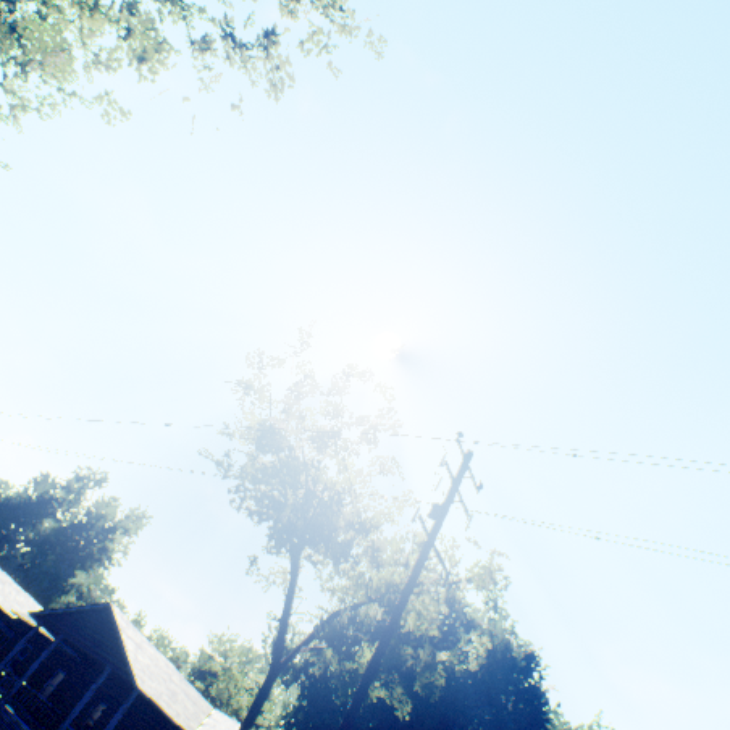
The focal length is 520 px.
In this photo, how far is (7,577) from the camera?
45930 millimetres

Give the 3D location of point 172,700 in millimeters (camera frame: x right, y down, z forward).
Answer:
(-9209, 15758, 24071)

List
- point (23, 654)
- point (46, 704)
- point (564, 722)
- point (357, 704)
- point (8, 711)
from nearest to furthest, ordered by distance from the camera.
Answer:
point (357, 704)
point (8, 711)
point (46, 704)
point (23, 654)
point (564, 722)

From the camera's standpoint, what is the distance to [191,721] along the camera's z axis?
971 inches

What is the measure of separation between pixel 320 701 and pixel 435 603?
22.0 metres

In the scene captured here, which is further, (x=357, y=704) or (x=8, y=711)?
(x=8, y=711)

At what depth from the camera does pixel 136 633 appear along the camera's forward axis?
26153 millimetres

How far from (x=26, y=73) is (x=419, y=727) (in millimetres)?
50098

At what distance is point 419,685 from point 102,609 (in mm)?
16728

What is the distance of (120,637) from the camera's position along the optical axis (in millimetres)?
23848

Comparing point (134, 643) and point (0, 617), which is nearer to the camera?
point (134, 643)

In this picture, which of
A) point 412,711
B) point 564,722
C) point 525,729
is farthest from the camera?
point 564,722

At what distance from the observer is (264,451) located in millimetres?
24787

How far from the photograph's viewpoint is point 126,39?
12.1m

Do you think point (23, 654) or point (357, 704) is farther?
point (23, 654)

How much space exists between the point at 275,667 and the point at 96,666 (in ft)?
47.0

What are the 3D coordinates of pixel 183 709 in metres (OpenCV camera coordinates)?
(-8.89, 16.61, 24.70)

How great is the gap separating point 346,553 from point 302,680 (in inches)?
1212

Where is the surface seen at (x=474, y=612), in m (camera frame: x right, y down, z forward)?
(9.28, 21.70, 46.51)

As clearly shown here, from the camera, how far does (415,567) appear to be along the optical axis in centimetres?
1198

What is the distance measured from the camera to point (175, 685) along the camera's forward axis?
26.3m

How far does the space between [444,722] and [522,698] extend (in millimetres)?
7148

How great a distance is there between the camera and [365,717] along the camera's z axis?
39.4 meters
